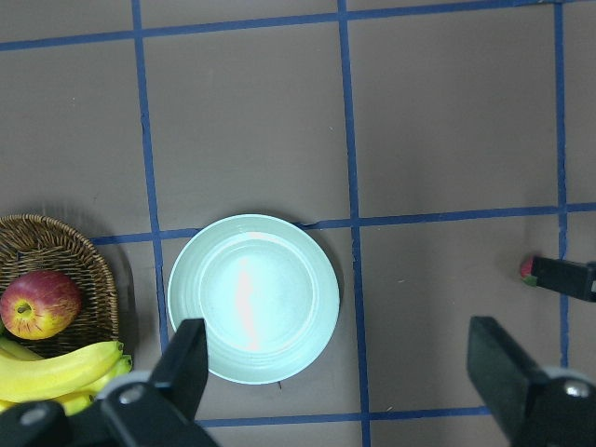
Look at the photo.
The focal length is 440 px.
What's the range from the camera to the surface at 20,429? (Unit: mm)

88 mm

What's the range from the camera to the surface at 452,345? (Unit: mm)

518 mm

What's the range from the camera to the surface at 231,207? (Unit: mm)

516 mm

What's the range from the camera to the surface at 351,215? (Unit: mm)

512 mm

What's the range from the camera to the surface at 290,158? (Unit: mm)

510 mm

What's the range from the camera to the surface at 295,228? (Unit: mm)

489 mm

